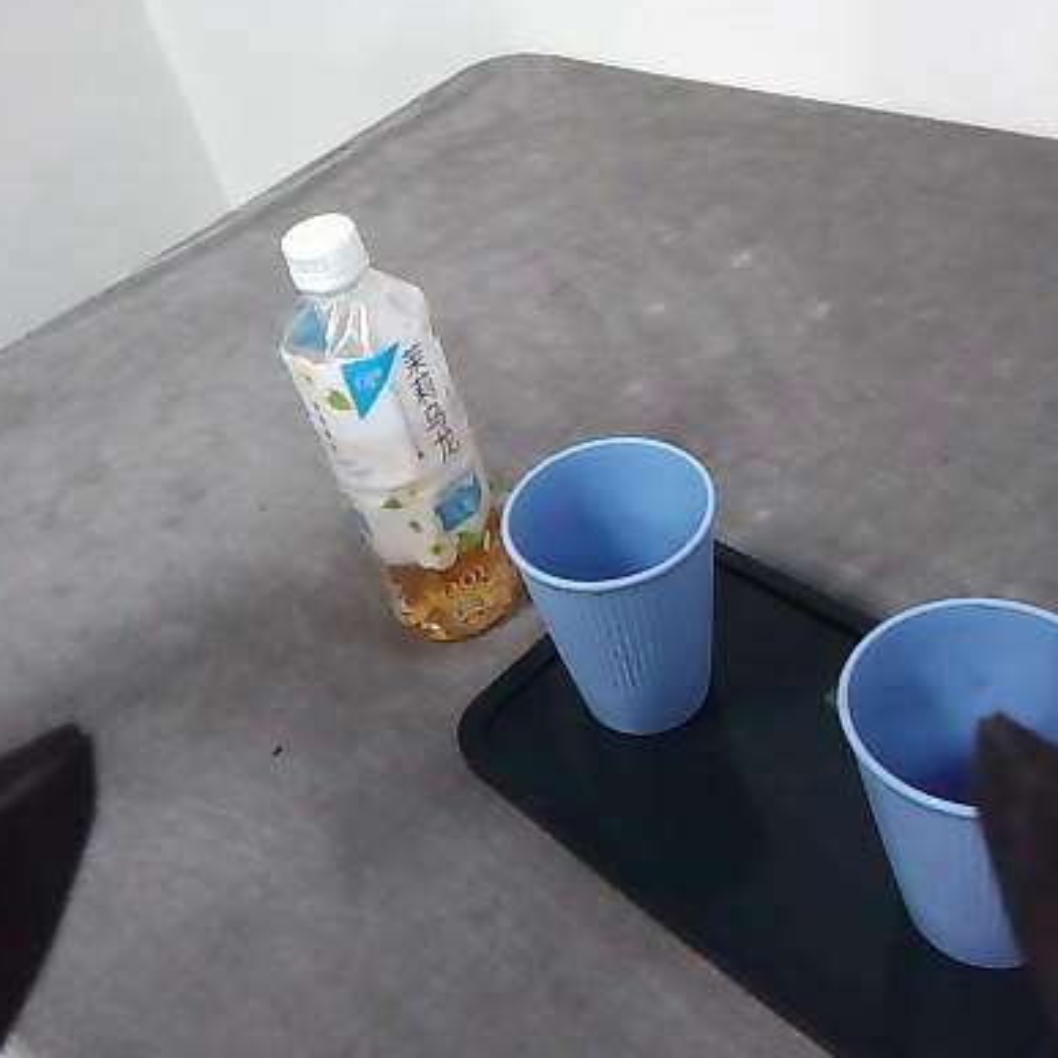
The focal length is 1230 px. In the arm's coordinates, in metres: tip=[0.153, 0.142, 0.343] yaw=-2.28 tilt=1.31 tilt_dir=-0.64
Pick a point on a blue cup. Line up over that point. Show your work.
Blue cup: at (944, 665)
Going straight down, the gripper lands: below the picture
Error right in the picture ≈ 0.085 m
Error up in the picture ≈ 0.210 m
Picture right, in the arm's axes = (cos(yaw), sin(yaw)) = (cos(-2.28), sin(-2.28)) = (-0.651, -0.759)
Picture up, in the arm's axes = (-sin(yaw), cos(yaw)) = (0.759, -0.651)
Move = error right * picture right + error up * picture up = 0.085 * (-0.651, -0.759) + 0.210 * (0.759, -0.651) = (0.104, -0.201) m
Goal = tip + move = (0.153, 0.142) + (0.104, -0.201) = (0.257, -0.059) m
Distance to move = sqrt(0.104^2 + (-0.201)^2) = 0.226 m
Already lined up (within 0.02 m)? 0.226 >= 0.02, so no
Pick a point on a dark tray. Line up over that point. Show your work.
Dark tray: at (725, 821)
Going straight down, the gripper lands: below the picture
Error right in the picture ≈ 0.001 m
Error up in the picture ≈ 0.218 m
Picture right, in the arm's axes = (cos(yaw), sin(yaw)) = (cos(-2.28), sin(-2.28)) = (-0.651, -0.759)
Picture up, in the arm's axes = (-sin(yaw), cos(yaw)) = (0.759, -0.651)
Move = error right * picture right + error up * picture up = 0.001 * (-0.651, -0.759) + 0.218 * (0.759, -0.651) = (0.165, -0.143) m
Goal = tip + move = (0.153, 0.142) + (0.165, -0.143) = (0.318, -0.001) m
Distance to move = sqrt(0.165^2 + (-0.143)^2) = 0.218 m
Already lined up (within 0.02 m)? 0.218 >= 0.02, so no
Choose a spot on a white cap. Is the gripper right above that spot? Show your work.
White cap: at (326, 255)
Going straight down, the gripper lands: below the picture
Error right in the picture ≈ -0.104 m
Error up in the picture ≈ 0.336 m
Picture right, in the arm's axes = (cos(yaw), sin(yaw)) = (cos(-2.28), sin(-2.28)) = (-0.651, -0.759)
Picture up, in the arm's axes = (-sin(yaw), cos(yaw)) = (0.759, -0.651)
Move = error right * picture right + error up * picture up = -0.104 * (-0.651, -0.759) + 0.336 * (0.759, -0.651) = (0.323, -0.140) m
Goal = tip + move = (0.153, 0.142) + (0.323, -0.140) = (0.476, 0.002) m
Distance to move = sqrt(0.323^2 + (-0.140)^2) = 0.352 m
Lined up (within 0.02 m)? 0.352 >= 0.02, so no
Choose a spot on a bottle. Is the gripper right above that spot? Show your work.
Bottle: at (362, 351)
Going straight down, the gripper lands: below the picture
Error right in the picture ≈ -0.100 m
Error up in the picture ≈ 0.324 m
Picture right, in the arm's axes = (cos(yaw), sin(yaw)) = (cos(-2.28), sin(-2.28)) = (-0.651, -0.759)
Picture up, in the arm's axes = (-sin(yaw), cos(yaw)) = (0.759, -0.651)
Move = error right * picture right + error up * picture up = -0.100 * (-0.651, -0.759) + 0.324 * (0.759, -0.651) = (0.311, -0.135) m
Goal = tip + move = (0.153, 0.142) + (0.311, -0.135) = (0.464, 0.007) m
Distance to move = sqrt(0.311^2 + (-0.135)^2) = 0.339 m
Lined up (within 0.02 m)? 0.339 >= 0.02, so no
